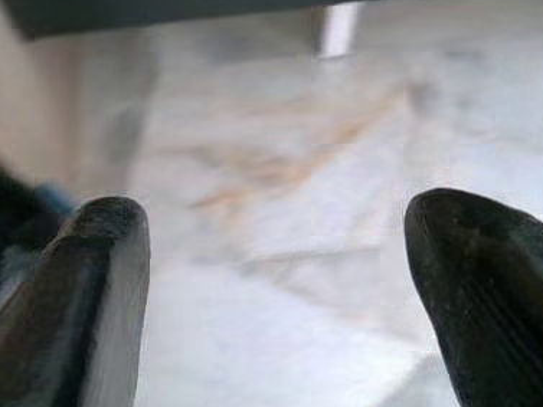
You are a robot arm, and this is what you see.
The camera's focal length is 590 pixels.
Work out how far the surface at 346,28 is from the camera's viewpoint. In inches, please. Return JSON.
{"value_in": 33.3}

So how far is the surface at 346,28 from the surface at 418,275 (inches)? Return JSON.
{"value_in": 31.3}

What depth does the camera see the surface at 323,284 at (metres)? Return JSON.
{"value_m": 0.739}

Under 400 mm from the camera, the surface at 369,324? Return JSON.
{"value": false}

